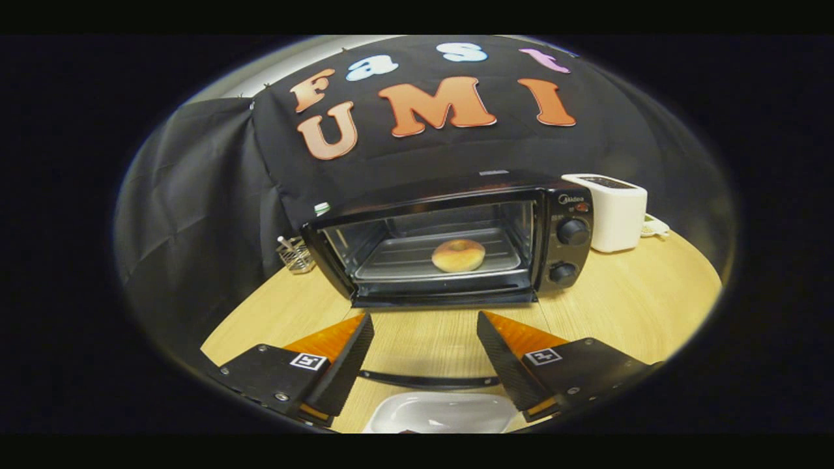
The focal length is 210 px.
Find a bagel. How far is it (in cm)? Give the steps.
Position in the image: (459, 255)
Opposite edges: (432, 255), (484, 255)
Size in the image = 484 - 432 = 52 px
Physical size ≈ 7.2 cm
Distance from the camera = focal length · physical size / size in the image = 210 · 7.2 / 52 = 29.1 cm
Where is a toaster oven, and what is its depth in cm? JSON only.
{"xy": [531, 227], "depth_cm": 22.1}
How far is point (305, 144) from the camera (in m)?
0.712
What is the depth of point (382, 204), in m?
0.252
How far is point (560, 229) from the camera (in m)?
0.195
